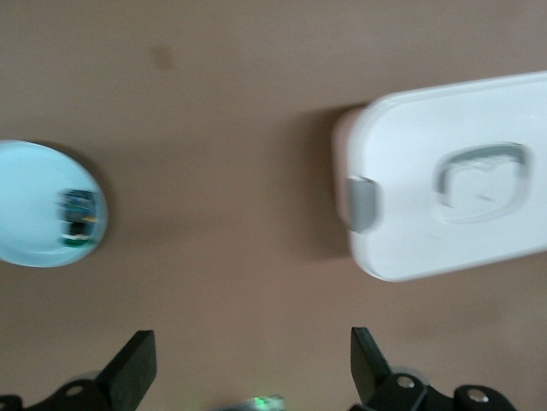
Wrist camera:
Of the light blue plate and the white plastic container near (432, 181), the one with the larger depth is the light blue plate.
